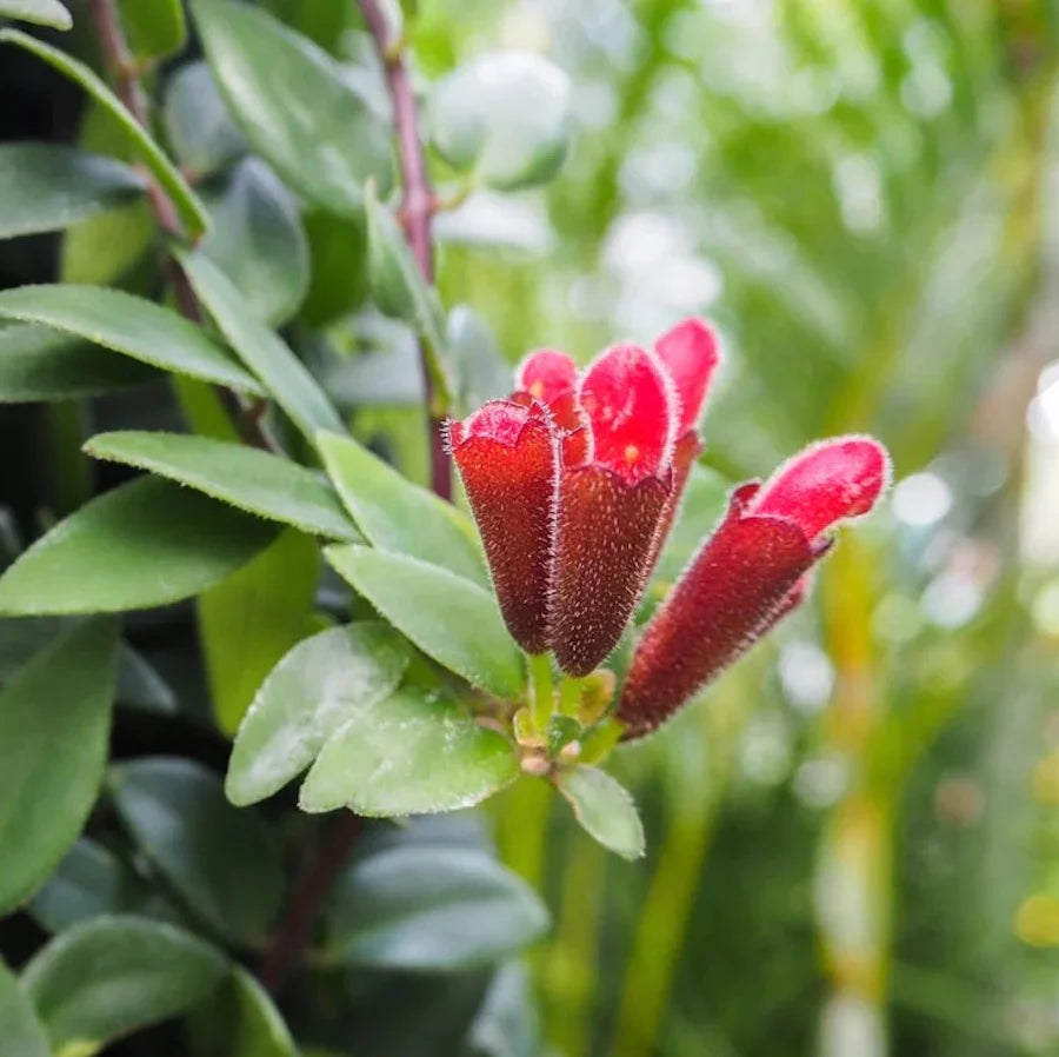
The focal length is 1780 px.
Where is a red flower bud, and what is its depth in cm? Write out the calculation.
Pixel: (612, 505)
Edges: (579, 675), (640, 350)
Size in pixels = √((640 − 579)² + (675 − 350)²) = 331 px
Actual size ≈ 2.4 cm
Depth = focal length × actual size ÷ size in pixels = 1780 × 2.4 ÷ 331 = 12.9 cm
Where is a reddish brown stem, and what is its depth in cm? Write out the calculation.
Pixel: (307, 901)
Edges: (265, 988), (350, 811)
Size in pixels = √((350 − 265)² + (988 − 811)²) = 196 px
Actual size ≈ 1.8 cm
Depth = focal length × actual size ÷ size in pixels = 1780 × 1.8 ÷ 196 = 16.3 cm
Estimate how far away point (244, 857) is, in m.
0.17
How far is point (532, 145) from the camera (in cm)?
17.7
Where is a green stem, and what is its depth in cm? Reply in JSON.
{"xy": [541, 690], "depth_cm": 13.5}
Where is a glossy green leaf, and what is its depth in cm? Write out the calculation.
Pixel: (233, 477)
Edges: (97, 434), (358, 533)
Size in pixels = √((358 − 97)² + (533 − 434)²) = 279 px
Actual size ≈ 2.1 cm
Depth = focal length × actual size ÷ size in pixels = 1780 × 2.1 ÷ 279 = 13.4 cm
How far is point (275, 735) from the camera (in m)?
0.13
